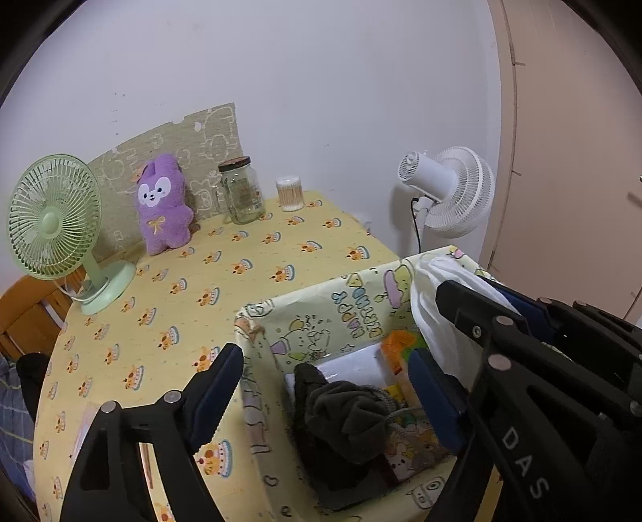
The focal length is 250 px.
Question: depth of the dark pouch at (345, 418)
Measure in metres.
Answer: Depth: 0.119 m.

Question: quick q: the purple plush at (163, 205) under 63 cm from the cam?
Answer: Yes.

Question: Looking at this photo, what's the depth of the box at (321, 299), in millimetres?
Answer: It's roughly 176 mm from the lens.

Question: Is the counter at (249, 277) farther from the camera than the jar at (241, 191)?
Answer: No.

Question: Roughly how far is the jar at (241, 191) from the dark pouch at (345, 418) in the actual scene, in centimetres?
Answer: Looks like 47.9 cm.

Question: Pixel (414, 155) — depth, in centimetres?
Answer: Approximately 55.7 cm.

